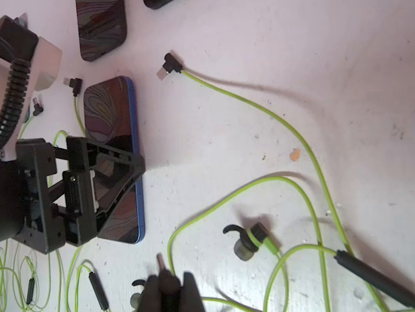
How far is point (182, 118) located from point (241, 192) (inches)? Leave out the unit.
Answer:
3.0
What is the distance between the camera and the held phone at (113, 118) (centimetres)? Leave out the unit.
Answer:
26.2
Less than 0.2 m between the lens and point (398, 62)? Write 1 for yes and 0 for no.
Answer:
1
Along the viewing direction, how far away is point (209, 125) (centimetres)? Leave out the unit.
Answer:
21.5
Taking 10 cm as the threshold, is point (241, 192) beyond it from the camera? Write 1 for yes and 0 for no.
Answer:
1
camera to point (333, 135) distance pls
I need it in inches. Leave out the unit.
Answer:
6.8
